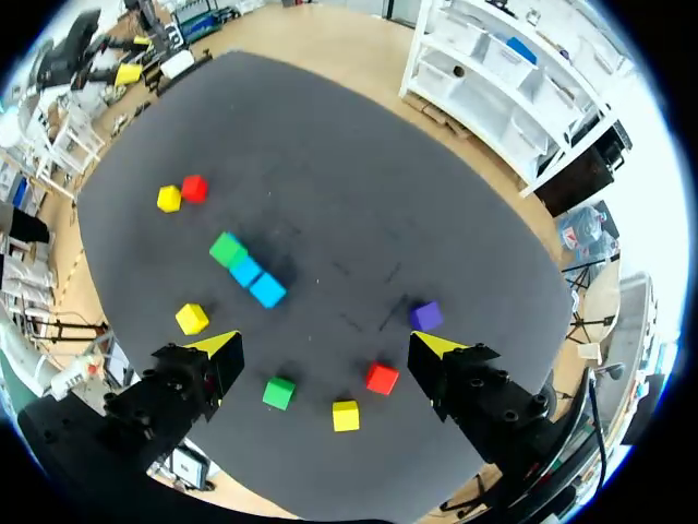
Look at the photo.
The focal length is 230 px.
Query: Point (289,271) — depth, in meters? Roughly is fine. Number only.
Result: 0.30
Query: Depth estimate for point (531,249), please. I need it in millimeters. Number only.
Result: 313
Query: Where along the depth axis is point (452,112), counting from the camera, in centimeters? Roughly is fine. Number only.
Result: 113
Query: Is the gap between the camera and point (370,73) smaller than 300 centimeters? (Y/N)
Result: Y.
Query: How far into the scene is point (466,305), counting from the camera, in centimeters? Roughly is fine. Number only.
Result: 29
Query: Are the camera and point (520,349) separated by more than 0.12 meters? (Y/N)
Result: Y.
